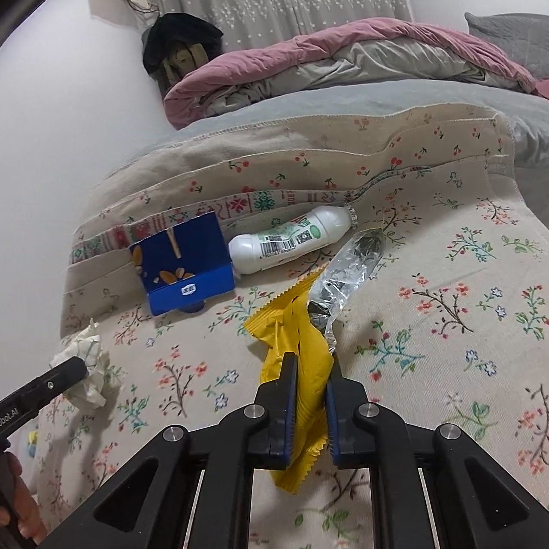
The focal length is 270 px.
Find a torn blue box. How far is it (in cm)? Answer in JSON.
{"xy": [183, 265], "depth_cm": 20.9}
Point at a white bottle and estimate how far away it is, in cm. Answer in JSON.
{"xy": [319, 228], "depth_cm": 21.5}
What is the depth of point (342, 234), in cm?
22.2
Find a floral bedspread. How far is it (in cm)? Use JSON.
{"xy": [477, 325], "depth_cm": 15.4}
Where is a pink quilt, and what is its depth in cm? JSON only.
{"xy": [186, 102], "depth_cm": 63.5}
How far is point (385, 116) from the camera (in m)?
0.174
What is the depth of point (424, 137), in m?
0.204
